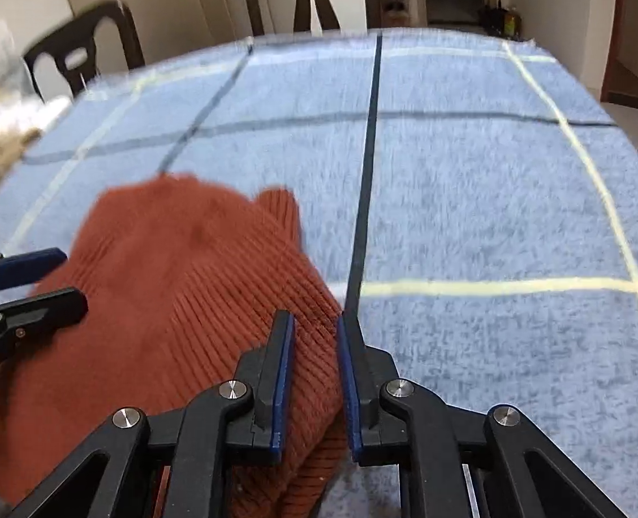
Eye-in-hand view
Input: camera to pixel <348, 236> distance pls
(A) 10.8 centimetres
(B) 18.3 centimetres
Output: B
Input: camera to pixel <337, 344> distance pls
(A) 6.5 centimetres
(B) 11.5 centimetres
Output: B
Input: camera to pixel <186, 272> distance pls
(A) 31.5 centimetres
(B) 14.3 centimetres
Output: B
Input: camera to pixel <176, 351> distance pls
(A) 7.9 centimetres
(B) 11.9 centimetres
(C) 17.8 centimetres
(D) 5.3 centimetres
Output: B
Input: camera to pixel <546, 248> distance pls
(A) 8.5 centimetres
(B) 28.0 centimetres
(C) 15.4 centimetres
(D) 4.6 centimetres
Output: C
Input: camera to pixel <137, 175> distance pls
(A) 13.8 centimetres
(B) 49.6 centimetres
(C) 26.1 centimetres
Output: C
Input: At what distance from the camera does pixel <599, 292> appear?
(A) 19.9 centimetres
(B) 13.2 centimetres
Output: B
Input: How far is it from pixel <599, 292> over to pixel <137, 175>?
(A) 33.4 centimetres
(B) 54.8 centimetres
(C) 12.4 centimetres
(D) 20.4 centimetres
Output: A
